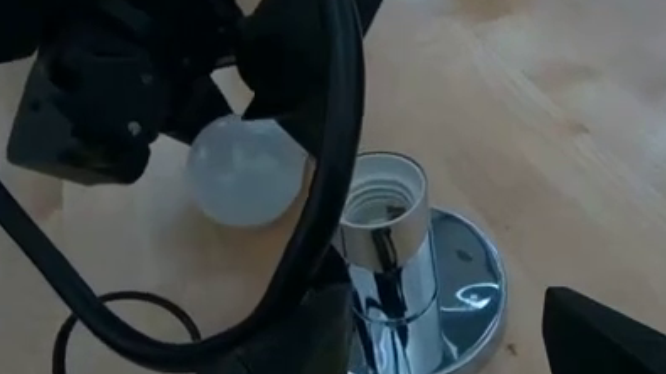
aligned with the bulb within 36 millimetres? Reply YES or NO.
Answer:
NO.
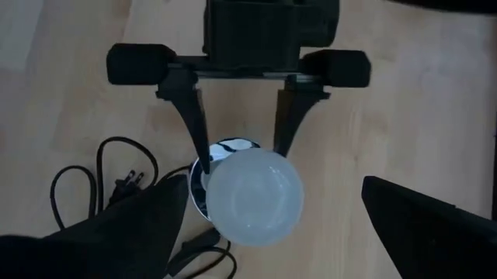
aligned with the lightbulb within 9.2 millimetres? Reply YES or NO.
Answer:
NO.
